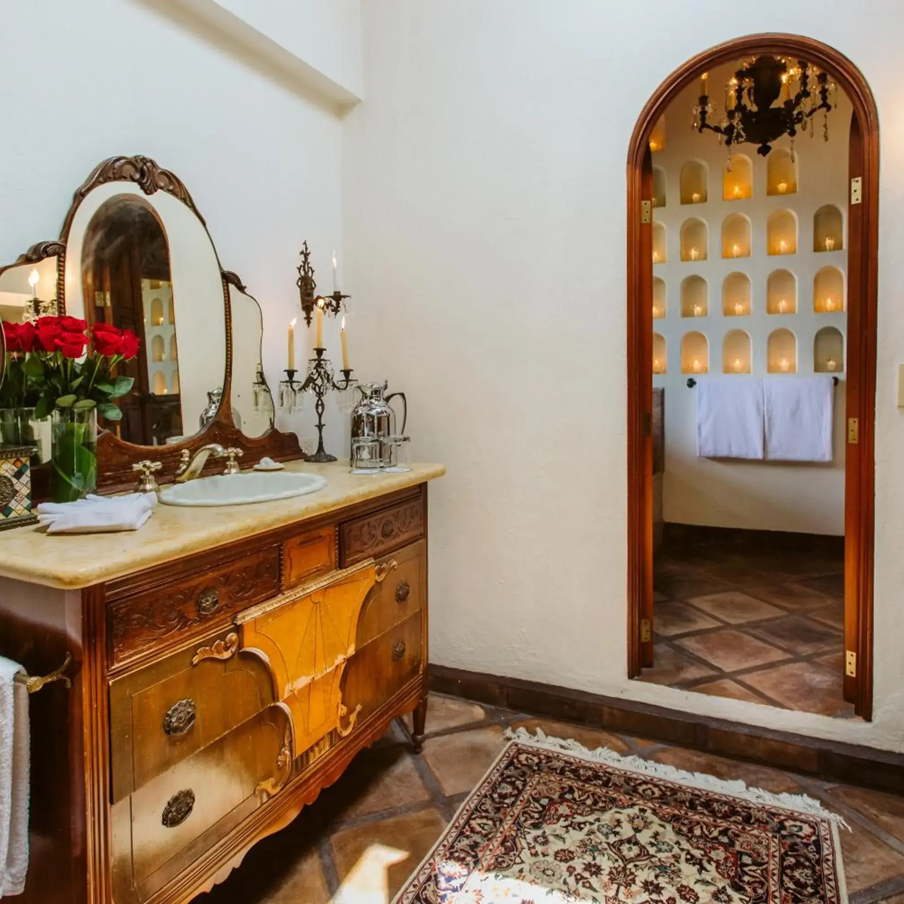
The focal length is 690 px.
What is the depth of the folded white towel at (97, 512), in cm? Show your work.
Endpoints: (37, 516), (153, 510)
Real span ≈ 22.9 cm
Apparent span = √((153 − 37)² + (516 − 510)²) = 116 px
Distance = focal length × real span ÷ apparent span = 690 × 22.9 ÷ 116 = 136.2 cm
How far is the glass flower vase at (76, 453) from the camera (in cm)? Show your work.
Endpoints: (73, 407), (75, 500)
Real span ≈ 20.9 cm
Apparent span = √((75 − 73)² + (500 − 407)²) = 93 px
Distance = focal length × real span ÷ apparent span = 690 × 20.9 ÷ 93 = 155.1 cm
